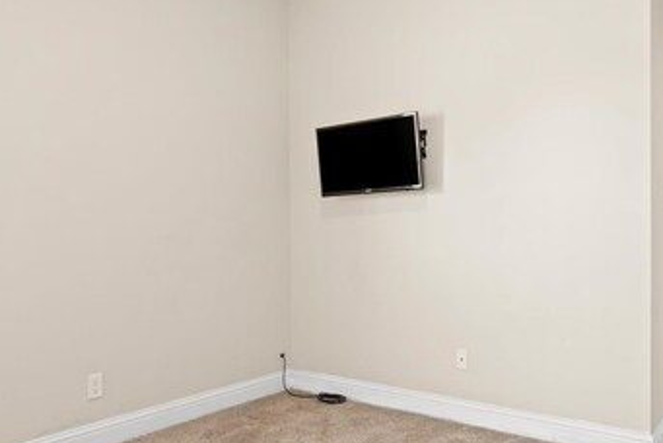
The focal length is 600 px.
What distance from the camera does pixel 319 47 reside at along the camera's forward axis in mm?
4240

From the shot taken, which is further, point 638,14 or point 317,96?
point 317,96

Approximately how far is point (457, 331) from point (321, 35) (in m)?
2.22

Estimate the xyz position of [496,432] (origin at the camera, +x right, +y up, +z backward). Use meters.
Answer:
(0.93, -1.18, -3.30)

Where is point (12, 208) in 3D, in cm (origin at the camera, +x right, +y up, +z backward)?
(-148, 6, -292)

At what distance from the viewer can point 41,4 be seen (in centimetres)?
304

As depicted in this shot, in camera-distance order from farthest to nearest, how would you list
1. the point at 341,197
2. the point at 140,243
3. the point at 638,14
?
the point at 341,197
the point at 140,243
the point at 638,14

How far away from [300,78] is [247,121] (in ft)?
1.80

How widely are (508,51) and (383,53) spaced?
87 centimetres

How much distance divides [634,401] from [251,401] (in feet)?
7.70

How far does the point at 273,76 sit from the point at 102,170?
4.93ft

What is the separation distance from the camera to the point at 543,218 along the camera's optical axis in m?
3.21

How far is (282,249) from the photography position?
435cm

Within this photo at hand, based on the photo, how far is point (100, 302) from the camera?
3.26 m

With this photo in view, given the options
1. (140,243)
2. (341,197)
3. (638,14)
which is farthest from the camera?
(341,197)

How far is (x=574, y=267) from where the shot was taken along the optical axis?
10.1 ft

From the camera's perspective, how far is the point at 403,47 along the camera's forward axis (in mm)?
3801

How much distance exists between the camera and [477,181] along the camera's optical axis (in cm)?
348

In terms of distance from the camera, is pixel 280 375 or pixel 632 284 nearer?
pixel 632 284

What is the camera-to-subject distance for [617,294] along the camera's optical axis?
2.94 metres

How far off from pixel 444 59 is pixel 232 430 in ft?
8.21

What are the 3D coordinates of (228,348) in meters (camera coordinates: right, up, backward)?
(-0.65, -0.82, -3.93)

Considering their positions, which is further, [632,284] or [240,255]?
[240,255]
